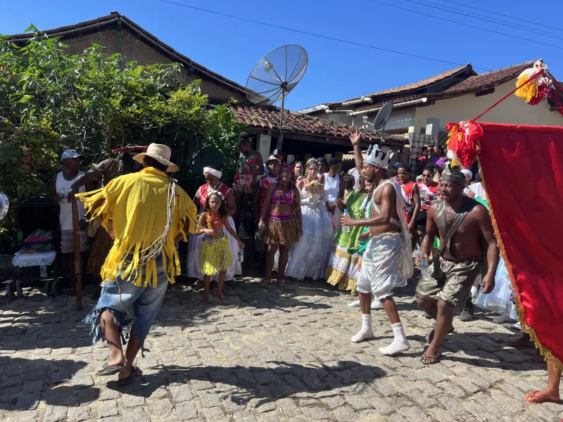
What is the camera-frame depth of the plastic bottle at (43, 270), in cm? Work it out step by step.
Edge pixels: (42, 260), (43, 277)
True size across the line of sight ≈ 23.4 cm
Size in the image = sqrt((43 - 42)^2 + (277 - 260)^2) = 17 px
Focal length ≈ 410 px
Depth = focal length * true size / size in the image = 410 * 23.4 / 17 = 564.4 cm
